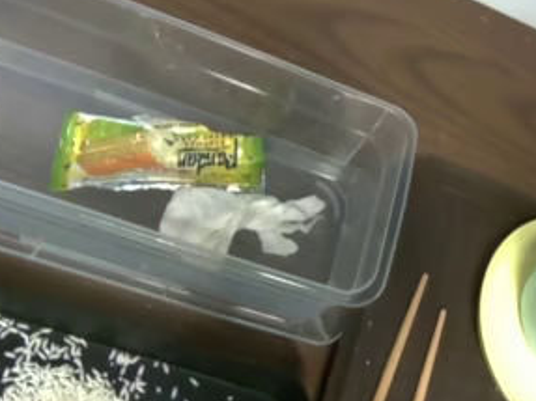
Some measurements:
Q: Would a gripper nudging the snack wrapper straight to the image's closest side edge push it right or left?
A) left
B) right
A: A
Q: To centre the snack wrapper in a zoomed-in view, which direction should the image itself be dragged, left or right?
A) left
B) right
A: B
